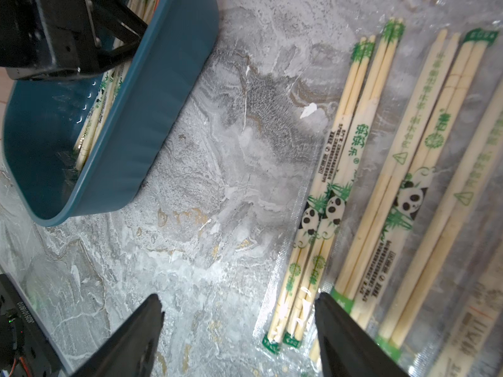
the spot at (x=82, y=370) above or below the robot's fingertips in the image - below
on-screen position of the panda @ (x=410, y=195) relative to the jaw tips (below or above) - above
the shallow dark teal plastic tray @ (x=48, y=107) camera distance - 24.1 centimetres
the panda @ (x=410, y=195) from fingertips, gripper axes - 9.5 centimetres to the right, 3.0 centimetres up, 4.2 centimetres forward
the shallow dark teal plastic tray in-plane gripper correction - 22.2 centimetres to the left, 5.5 centimetres up
